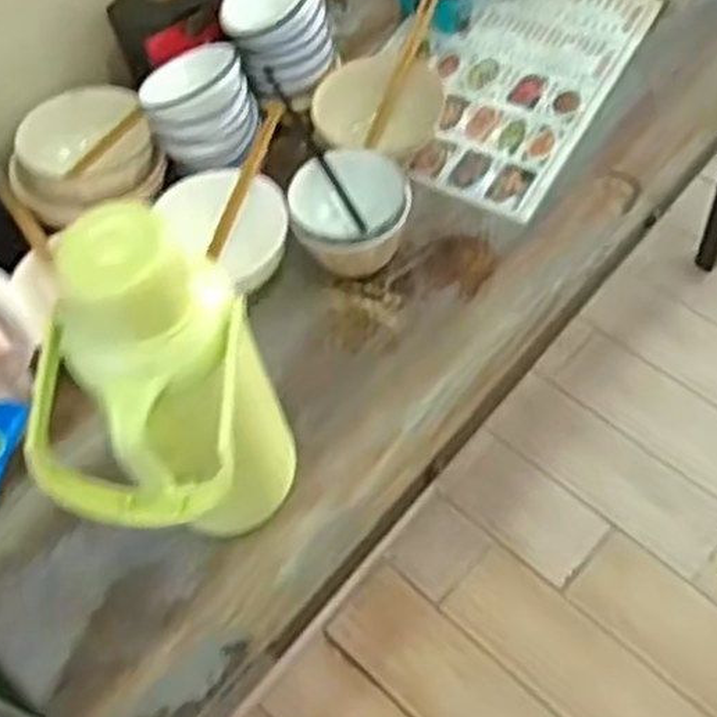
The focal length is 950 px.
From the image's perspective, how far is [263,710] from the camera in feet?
5.140

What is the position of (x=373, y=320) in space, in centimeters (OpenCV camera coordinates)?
(1.7, -4.5, 102.8)

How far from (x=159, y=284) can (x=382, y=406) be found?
391 mm

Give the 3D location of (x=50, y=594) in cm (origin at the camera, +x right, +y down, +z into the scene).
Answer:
(-29.4, 22.1, 93.1)

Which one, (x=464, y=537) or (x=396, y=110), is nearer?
(x=396, y=110)

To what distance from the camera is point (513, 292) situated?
1031 millimetres

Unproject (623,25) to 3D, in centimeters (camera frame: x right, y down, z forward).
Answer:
(35.3, -44.5, 122.4)

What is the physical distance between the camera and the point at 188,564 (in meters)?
0.905

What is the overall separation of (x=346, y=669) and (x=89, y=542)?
2.508 feet

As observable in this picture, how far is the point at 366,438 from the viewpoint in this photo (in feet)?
3.151

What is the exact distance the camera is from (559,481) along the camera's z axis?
175.3cm

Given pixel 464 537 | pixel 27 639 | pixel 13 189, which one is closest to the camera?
pixel 27 639

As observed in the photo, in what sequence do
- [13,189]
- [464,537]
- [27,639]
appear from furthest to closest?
[464,537]
[13,189]
[27,639]

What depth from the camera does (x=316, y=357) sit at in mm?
1017

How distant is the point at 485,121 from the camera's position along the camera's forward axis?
1155 mm

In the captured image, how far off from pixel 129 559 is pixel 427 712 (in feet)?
2.615

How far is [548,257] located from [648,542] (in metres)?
0.822

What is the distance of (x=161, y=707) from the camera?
0.840 metres

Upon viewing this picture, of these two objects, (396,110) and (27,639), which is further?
(396,110)

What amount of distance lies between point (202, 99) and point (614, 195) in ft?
1.578

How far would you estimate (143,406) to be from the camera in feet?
2.193

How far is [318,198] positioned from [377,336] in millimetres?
165
